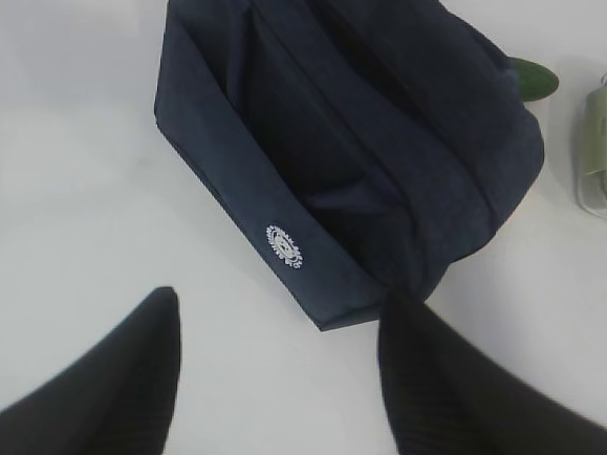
am i left of the bag near (355,130)
Answer yes or no.
Yes
Along the line the hand is pointing, how far ahead of the fingertips does the bag near (355,130) lie?
The bag near (355,130) is 0.123 m ahead.
In the gripper's camera frame: up or down to point at the bag near (355,130)?
In the picture, up.
